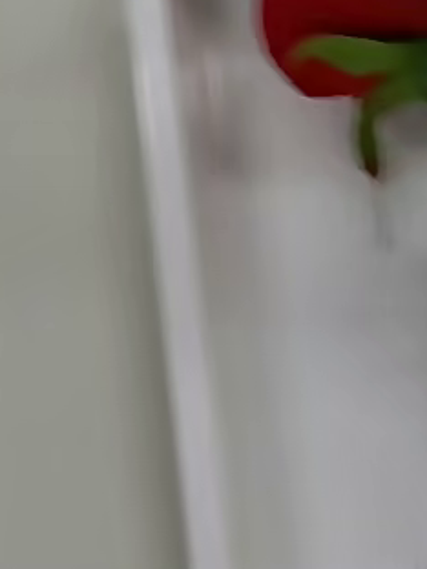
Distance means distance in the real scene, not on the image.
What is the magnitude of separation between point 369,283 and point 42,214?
123 mm

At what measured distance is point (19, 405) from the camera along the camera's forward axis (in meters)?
0.27

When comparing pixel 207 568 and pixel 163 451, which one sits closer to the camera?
pixel 207 568

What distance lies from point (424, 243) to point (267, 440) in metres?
0.08

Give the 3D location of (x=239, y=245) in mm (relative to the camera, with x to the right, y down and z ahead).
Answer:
(9, -13, 249)

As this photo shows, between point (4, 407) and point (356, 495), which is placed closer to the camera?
point (356, 495)

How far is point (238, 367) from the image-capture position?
247 mm

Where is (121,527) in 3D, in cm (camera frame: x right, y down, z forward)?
(-3.4, 9.1, 26.0)

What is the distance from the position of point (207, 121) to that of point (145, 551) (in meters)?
0.16

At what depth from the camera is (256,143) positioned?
24.9 centimetres

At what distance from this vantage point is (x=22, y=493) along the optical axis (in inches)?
10.59

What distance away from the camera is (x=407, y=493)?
0.768 ft

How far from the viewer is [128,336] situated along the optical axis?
26.1 centimetres

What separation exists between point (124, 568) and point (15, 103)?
0.593 ft

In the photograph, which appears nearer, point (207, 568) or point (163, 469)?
point (207, 568)

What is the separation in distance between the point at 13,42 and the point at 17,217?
0.219ft

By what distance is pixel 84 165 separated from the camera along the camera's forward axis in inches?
10.52

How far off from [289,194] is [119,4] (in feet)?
0.31

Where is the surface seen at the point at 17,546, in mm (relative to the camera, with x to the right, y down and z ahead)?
(-76, 102, 269)

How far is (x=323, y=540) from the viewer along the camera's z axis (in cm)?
23.9

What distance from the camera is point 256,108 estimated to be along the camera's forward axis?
24.9 cm
